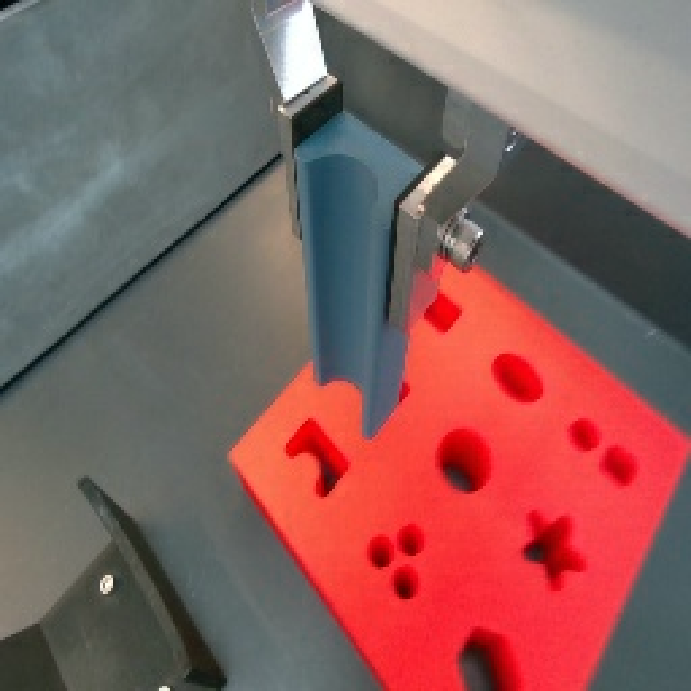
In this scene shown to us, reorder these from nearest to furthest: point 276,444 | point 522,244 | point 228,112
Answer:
1. point 276,444
2. point 522,244
3. point 228,112

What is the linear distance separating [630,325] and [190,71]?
48.8 centimetres

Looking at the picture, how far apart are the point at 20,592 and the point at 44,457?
0.08m

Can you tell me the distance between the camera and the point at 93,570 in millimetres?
310

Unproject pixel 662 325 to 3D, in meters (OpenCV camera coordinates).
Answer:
(0.295, -0.014, 0.378)

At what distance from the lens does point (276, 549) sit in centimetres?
31.6

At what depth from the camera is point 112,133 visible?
1.397ft

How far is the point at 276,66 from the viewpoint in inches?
4.67

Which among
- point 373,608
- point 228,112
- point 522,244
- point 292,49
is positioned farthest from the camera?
point 228,112

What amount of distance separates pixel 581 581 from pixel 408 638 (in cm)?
10.8

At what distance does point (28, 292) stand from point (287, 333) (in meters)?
0.25

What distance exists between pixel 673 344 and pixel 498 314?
0.18 meters

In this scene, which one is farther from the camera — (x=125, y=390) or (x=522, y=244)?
(x=522, y=244)

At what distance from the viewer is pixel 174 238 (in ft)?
1.48

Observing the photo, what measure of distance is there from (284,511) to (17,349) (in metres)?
0.30

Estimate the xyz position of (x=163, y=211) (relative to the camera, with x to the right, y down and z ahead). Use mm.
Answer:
(-186, -107, 446)

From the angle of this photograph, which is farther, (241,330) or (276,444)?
(241,330)

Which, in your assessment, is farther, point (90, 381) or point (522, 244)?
point (522, 244)

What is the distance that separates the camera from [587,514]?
26.8 cm

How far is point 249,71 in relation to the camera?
1.609 feet

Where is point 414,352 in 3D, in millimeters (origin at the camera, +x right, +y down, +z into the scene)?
(59, 4, 326)

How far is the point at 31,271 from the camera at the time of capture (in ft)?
1.29

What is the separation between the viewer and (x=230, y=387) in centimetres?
37.8
